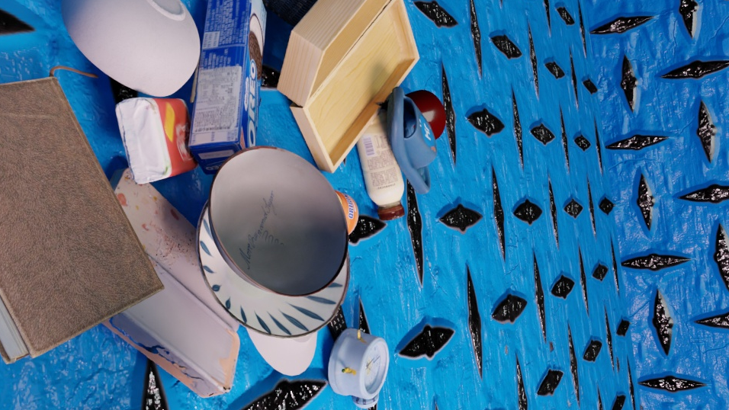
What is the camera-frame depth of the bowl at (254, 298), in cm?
73.1
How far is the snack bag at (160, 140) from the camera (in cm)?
67.7
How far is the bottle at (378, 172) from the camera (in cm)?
104.2
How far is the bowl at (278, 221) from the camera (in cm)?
67.2
